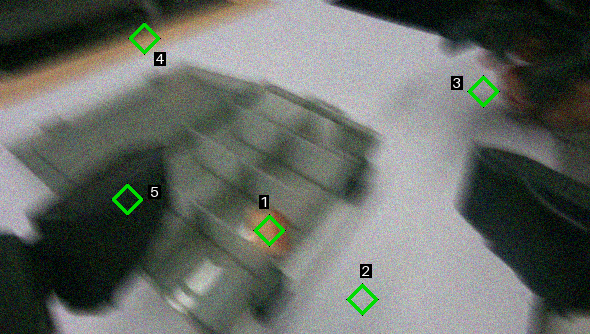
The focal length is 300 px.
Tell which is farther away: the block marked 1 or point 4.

Point 4

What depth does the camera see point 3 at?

39.7 cm

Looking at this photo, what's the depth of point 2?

20.2 cm

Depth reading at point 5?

6.7 cm

